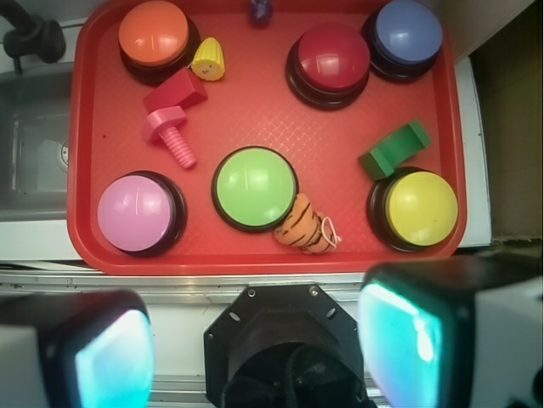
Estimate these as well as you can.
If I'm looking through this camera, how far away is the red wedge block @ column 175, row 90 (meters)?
0.280 m
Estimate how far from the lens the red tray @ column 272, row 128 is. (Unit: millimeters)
296 mm
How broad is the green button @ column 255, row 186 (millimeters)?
78 mm
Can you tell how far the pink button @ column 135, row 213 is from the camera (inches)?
10.1 in
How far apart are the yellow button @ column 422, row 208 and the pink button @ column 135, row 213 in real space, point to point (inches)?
10.6 in
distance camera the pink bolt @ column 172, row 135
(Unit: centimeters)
27.2 cm
